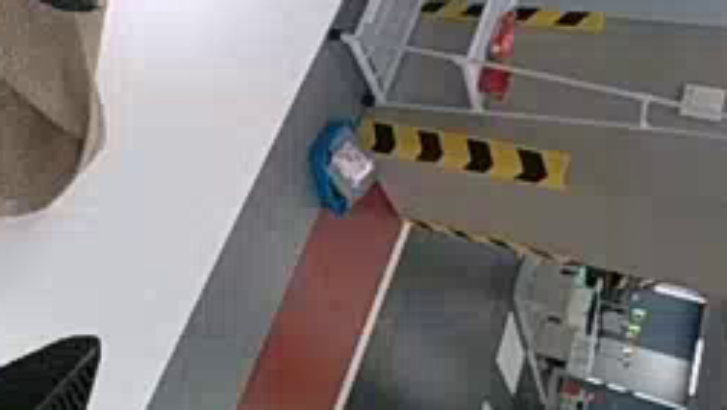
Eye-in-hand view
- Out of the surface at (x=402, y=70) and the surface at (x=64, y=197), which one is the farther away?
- the surface at (x=402, y=70)
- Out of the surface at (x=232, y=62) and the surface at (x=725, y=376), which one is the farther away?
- the surface at (x=725, y=376)
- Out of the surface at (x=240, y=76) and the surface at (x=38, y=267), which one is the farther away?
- the surface at (x=240, y=76)
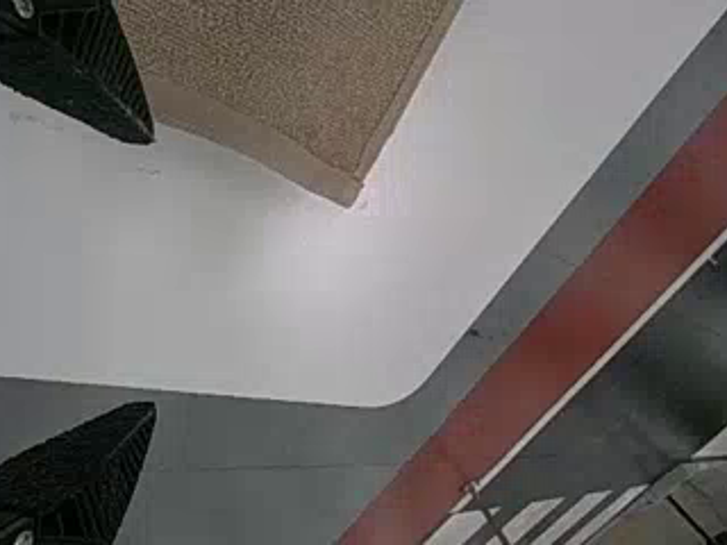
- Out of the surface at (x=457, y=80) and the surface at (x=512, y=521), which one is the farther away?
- the surface at (x=512, y=521)
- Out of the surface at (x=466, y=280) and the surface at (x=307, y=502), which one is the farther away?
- the surface at (x=307, y=502)
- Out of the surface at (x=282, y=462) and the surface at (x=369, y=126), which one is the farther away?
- the surface at (x=282, y=462)
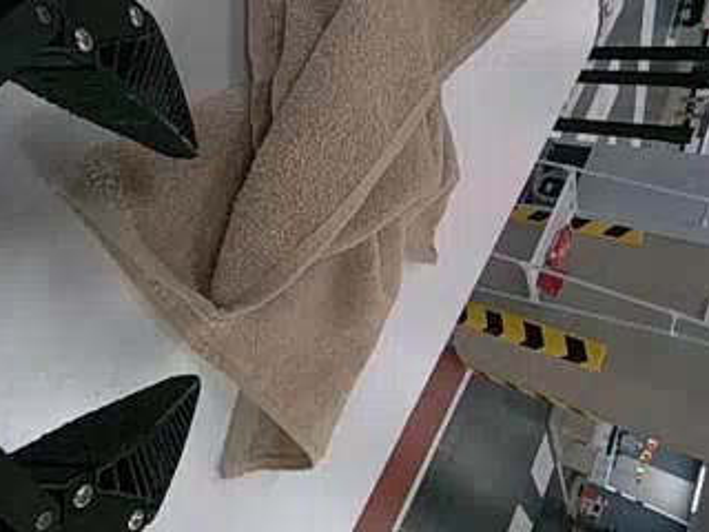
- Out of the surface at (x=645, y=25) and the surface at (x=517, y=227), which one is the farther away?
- the surface at (x=645, y=25)
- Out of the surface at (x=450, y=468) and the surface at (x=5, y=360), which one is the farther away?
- the surface at (x=450, y=468)
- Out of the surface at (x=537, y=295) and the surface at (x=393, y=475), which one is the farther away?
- the surface at (x=393, y=475)
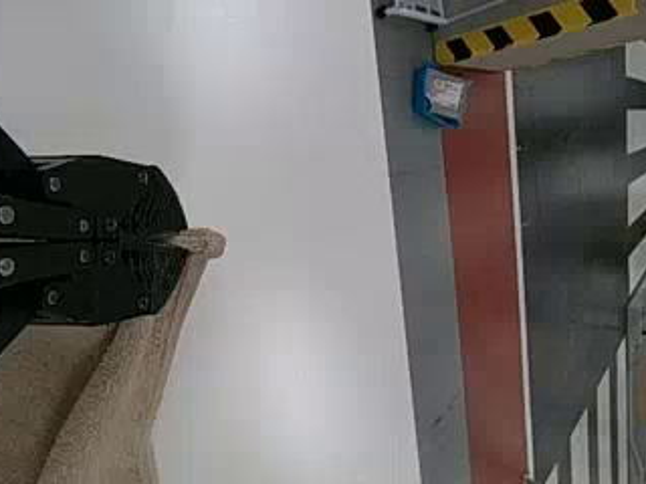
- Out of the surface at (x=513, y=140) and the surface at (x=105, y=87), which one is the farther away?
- the surface at (x=513, y=140)
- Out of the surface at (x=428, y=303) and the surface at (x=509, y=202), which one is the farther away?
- the surface at (x=509, y=202)
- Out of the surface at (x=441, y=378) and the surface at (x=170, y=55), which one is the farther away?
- the surface at (x=441, y=378)
